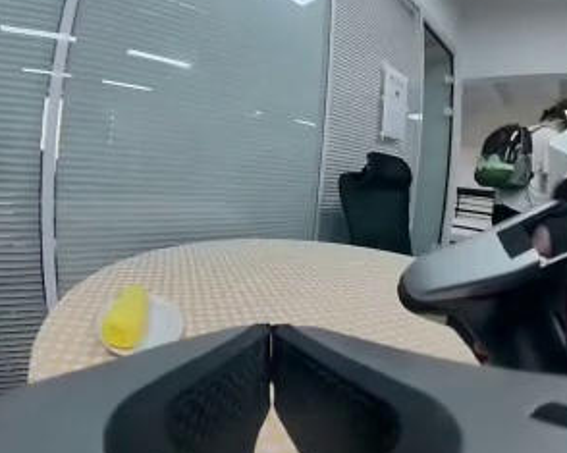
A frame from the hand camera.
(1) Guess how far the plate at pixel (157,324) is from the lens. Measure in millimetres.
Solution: about 409 millimetres
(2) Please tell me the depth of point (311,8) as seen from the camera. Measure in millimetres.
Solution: about 1098 millimetres
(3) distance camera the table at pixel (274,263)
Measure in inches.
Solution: about 30.0 inches
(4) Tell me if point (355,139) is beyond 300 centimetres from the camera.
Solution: no
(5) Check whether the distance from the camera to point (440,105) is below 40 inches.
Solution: no
